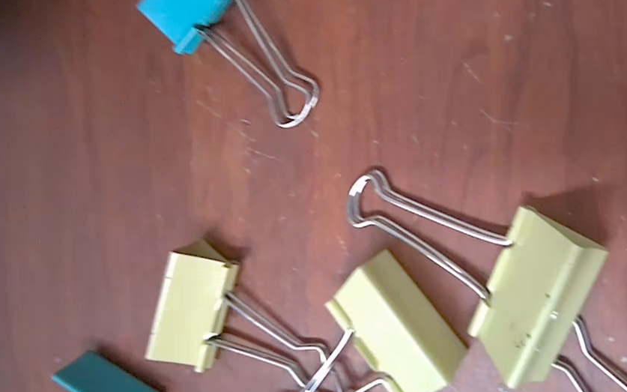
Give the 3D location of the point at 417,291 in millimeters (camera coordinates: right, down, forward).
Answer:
(42, 35, 197)

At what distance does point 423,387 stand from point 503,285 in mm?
47

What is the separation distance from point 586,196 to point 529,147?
0.087ft

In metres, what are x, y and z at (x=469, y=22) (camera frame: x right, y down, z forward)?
(0.058, -0.061, 0.179)

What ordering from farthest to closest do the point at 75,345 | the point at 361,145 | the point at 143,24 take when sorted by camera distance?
the point at 75,345 > the point at 143,24 > the point at 361,145

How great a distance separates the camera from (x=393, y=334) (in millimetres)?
190

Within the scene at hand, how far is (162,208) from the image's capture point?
26.8cm

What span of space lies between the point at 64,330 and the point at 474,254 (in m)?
0.230

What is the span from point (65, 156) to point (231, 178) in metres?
0.102

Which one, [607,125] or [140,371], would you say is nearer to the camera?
[607,125]

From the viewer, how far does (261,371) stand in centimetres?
24.7

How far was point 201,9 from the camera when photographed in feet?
0.737

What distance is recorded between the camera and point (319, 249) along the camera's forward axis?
0.735 feet

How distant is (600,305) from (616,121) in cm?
6.2

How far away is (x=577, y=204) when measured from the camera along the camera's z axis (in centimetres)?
16.5

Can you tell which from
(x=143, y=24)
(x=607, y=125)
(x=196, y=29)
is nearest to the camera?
(x=607, y=125)

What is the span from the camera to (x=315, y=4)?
212 mm

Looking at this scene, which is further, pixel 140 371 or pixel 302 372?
pixel 140 371

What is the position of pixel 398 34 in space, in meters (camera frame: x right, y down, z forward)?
(0.034, -0.060, 0.195)

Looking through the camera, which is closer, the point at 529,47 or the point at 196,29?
the point at 529,47

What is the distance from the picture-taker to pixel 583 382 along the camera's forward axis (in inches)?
6.72

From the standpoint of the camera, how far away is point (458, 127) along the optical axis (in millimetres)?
186
